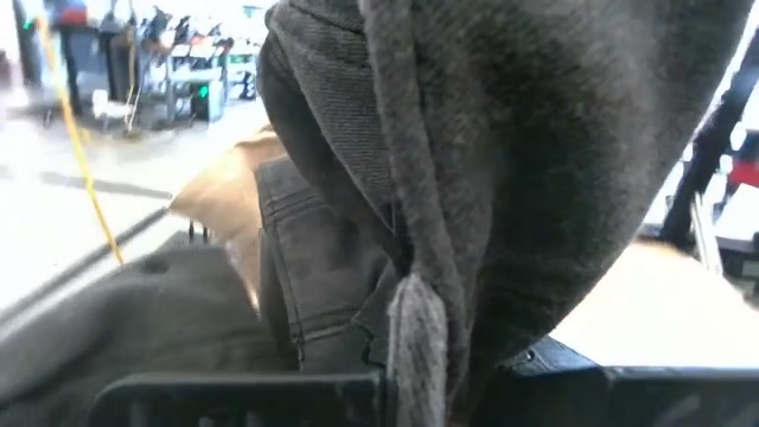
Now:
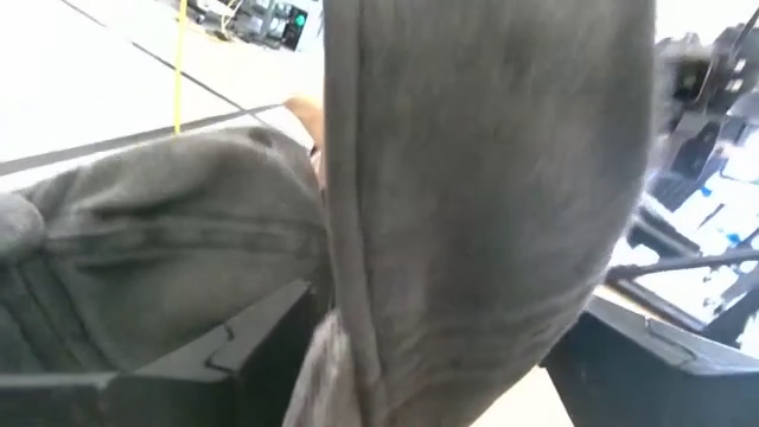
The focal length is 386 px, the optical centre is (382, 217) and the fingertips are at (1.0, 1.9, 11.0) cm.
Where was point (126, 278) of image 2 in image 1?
out of view
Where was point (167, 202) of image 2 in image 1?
[61, 370]
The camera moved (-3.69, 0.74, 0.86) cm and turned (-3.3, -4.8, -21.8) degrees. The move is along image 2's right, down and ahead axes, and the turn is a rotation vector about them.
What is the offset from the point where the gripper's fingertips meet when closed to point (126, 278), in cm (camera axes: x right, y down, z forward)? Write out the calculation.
Same point in image 1: out of view, so can't triangulate
Depth ≈ 12.5 cm
Right of the camera = (x - centre x) * depth / focal length = (126 - 382) * 12.5 / 386 = -8.3 cm
Down from the camera = (y - centre y) * depth / focal length = (278 - 217) * 12.5 / 386 = 2.0 cm
From the fingertips = (right, down, depth) - fingertips = (-8.3, 2.0, 12.5) - (1.0, 1.9, 11.0) = (-9.3, 0.1, 1.5) cm
Would the fingertips close on that exact spot? no
